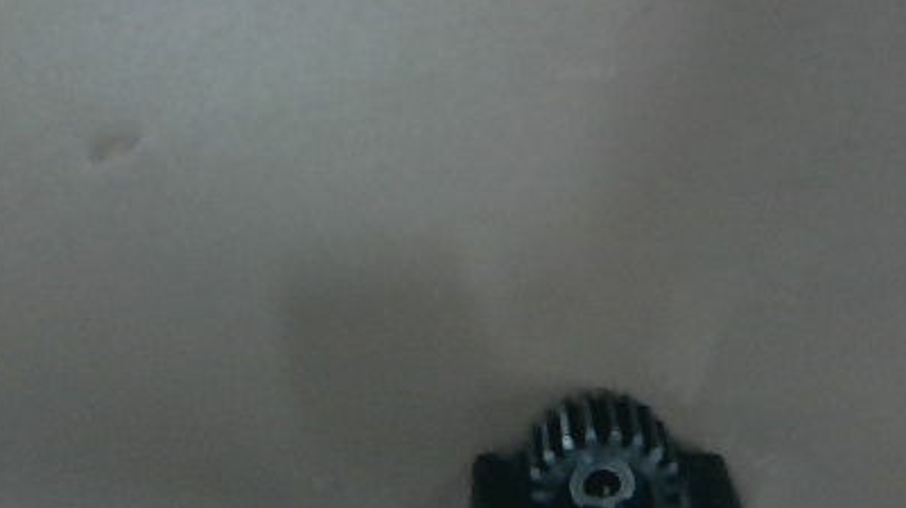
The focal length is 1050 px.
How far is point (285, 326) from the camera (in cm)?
14.6
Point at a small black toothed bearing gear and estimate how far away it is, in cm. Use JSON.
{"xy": [604, 454], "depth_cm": 14.7}
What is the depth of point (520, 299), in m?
0.146
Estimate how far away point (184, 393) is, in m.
0.148
